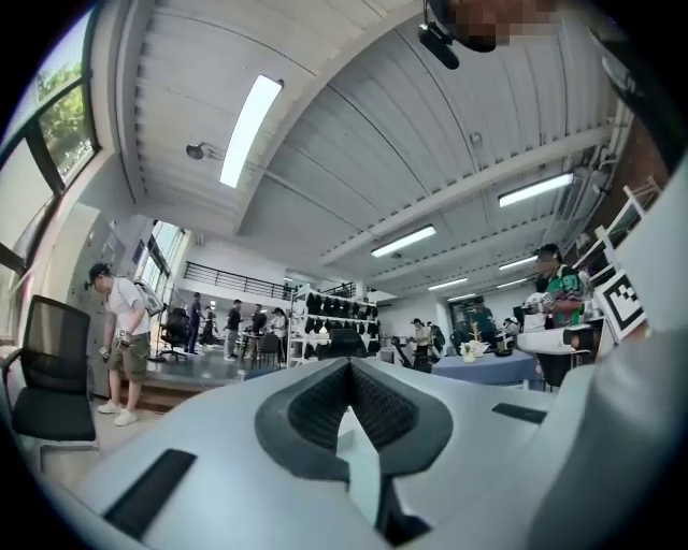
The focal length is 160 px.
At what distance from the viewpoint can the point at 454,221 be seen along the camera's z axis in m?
2.540

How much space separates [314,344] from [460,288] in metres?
4.952

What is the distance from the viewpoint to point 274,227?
8.928 ft

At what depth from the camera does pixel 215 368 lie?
2.449m

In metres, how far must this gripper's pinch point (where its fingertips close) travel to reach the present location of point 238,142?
1.767

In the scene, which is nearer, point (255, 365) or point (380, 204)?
point (380, 204)

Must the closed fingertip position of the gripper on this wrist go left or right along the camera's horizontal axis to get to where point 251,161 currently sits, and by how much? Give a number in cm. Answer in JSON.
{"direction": "left", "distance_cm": 112.1}

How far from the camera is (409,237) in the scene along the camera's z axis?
2.392 meters

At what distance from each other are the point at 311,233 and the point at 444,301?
15.951 ft

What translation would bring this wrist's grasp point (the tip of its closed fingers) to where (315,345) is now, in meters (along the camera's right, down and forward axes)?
(-0.536, 1.089, 2.473)

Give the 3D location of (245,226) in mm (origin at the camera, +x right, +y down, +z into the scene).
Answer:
(-1842, -934, 2611)

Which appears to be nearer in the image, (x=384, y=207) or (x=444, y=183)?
(x=444, y=183)

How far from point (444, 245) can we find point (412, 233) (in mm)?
1487

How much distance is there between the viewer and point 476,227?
8.549 ft

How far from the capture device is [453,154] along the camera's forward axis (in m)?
1.403

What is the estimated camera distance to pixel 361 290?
4.376 meters

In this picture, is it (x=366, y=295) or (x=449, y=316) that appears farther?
(x=449, y=316)

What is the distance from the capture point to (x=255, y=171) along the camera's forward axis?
1464mm

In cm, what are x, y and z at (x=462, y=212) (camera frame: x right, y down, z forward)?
(193.7, -109.6, 228.7)

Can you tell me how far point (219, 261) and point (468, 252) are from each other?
23.987 ft

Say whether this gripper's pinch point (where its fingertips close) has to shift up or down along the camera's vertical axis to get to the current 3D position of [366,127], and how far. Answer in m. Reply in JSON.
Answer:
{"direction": "up", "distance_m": 1.517}

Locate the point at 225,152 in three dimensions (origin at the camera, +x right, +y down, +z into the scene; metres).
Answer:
(-1.385, -1.431, 1.318)

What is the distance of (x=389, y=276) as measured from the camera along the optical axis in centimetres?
446.9

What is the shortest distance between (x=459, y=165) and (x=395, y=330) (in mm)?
5059

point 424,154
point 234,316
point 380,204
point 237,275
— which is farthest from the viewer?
point 237,275

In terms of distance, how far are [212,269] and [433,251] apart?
669.5 cm

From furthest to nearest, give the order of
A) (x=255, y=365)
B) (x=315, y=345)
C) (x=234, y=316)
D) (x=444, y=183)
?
(x=234, y=316)
(x=255, y=365)
(x=315, y=345)
(x=444, y=183)
